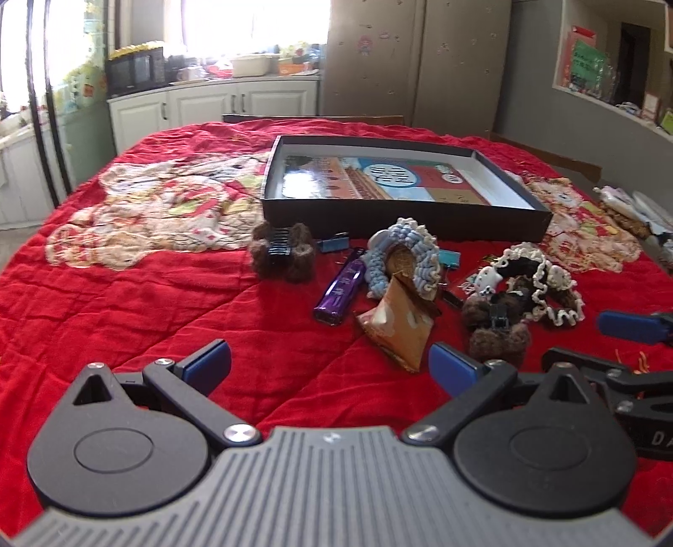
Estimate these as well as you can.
Query: Suppose the purple lighter gets carried past the brown furry hair clip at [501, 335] to its far side. Would it go right or left across the image?
Result: right
Query: Panning a tight window horizontally from the brown furry hair clip toward the purple lighter: is that a pan to the right or left?
Result: left
